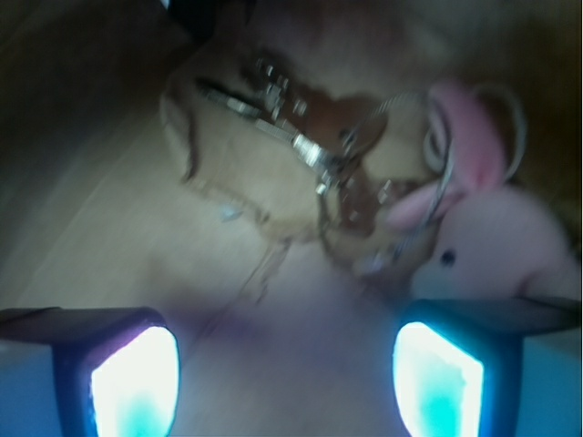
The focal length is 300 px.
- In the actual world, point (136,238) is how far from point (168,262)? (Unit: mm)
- about 16 millimeters
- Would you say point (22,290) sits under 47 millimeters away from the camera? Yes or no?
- no
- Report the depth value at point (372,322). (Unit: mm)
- about 97 millimeters
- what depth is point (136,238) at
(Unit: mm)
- about 110 millimeters
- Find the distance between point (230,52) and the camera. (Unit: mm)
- about 122 millimeters
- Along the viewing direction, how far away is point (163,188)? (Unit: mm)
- about 113 millimeters
